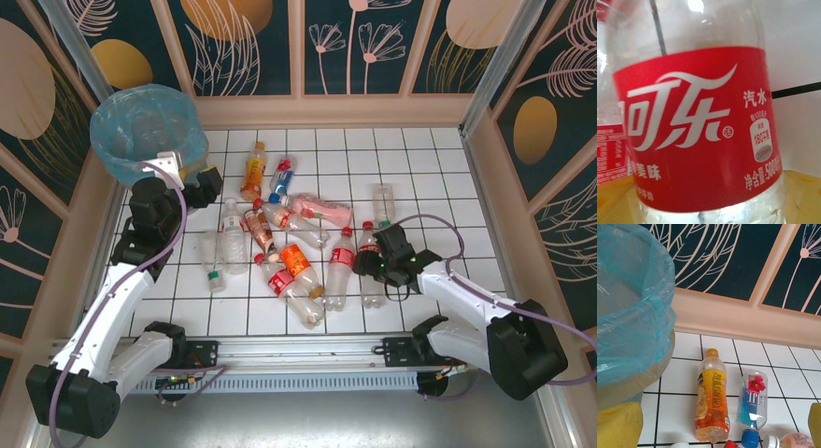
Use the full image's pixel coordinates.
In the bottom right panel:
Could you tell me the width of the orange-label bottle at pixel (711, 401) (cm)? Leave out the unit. 5
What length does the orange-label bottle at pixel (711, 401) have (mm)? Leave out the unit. 209
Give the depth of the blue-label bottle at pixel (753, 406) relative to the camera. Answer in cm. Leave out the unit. 39
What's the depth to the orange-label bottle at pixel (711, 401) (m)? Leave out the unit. 0.37
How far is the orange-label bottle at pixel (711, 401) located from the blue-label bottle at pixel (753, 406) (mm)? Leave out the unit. 85
